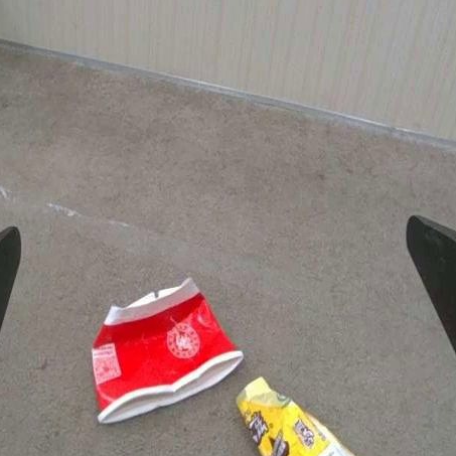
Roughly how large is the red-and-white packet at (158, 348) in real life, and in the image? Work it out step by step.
True size ~ 15.2 cm
Endpoints: (94, 372), (219, 327)
Apparent size = sqrt((219 - 94)**2 + (372 - 327)**2) = 133 px
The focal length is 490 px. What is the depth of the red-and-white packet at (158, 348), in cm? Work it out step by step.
Depth = focal length * true size / apparent size = 490 * 15.2 / 133 = 56.0 cm
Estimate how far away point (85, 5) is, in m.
1.049
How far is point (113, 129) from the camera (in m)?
0.914
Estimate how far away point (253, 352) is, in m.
0.593
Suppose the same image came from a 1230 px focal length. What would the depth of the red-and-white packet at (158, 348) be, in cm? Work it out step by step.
Depth = focal length * true size / apparent size = 1230 * 15.2 / 133 = 140.6 cm
